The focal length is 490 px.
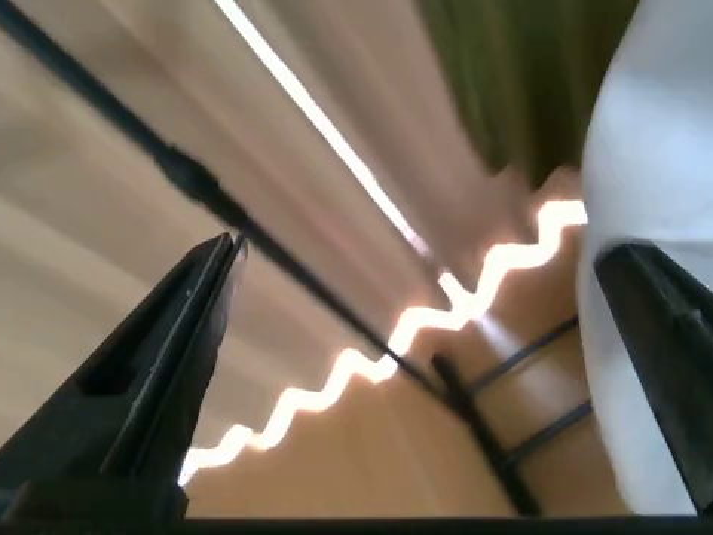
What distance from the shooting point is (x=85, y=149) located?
66.4 centimetres

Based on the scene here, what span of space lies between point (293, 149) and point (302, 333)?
48.6 centimetres

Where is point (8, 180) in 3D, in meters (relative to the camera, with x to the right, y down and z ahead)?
(-0.468, -0.117, 0.668)

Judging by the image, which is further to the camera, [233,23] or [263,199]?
[263,199]

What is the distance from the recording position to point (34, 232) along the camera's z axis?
73.0 cm

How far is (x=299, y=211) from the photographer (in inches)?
35.26

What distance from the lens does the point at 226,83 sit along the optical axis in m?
0.67

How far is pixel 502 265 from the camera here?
45.41 inches

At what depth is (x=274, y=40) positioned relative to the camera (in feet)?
2.06

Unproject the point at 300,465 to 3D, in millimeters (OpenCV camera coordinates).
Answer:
(-141, 505, 1228)

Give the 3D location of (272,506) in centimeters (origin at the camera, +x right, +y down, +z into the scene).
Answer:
(-21.1, 60.0, 121.4)

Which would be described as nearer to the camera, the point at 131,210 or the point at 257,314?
the point at 131,210

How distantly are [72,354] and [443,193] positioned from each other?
2.475 feet

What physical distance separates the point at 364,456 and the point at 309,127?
2.610ft

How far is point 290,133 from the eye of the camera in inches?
29.08

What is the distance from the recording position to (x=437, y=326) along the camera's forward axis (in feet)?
3.96

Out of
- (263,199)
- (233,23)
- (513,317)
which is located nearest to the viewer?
(233,23)

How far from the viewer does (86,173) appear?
0.70 metres

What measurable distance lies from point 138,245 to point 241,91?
0.31m

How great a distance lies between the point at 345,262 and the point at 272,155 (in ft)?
1.02

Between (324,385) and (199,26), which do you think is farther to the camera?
(324,385)

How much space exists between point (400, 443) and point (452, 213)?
1.811 ft

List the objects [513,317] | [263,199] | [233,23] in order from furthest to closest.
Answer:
[513,317]
[263,199]
[233,23]
